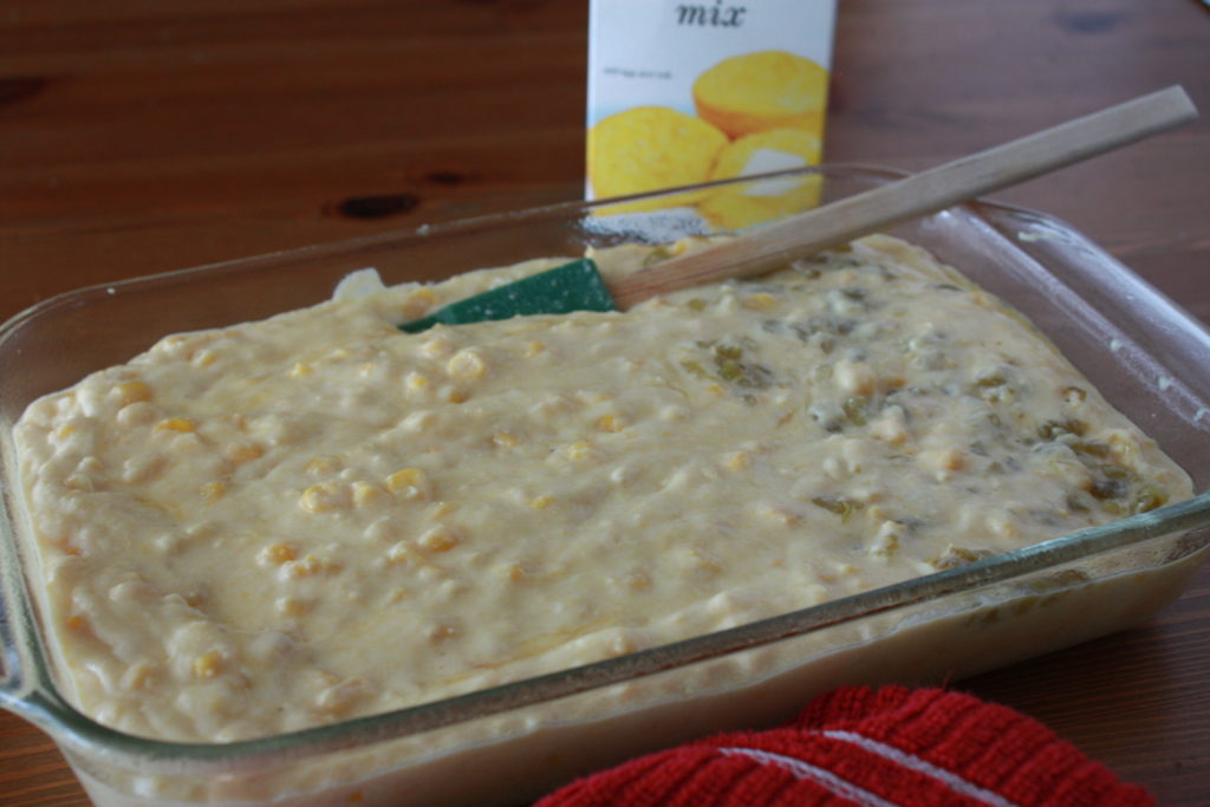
longest dimension the cornbread batter mixture Roughly 28.2 cm
Estimate the distance from the camera to the cornbread batter mixture. Roughly 53.4 cm
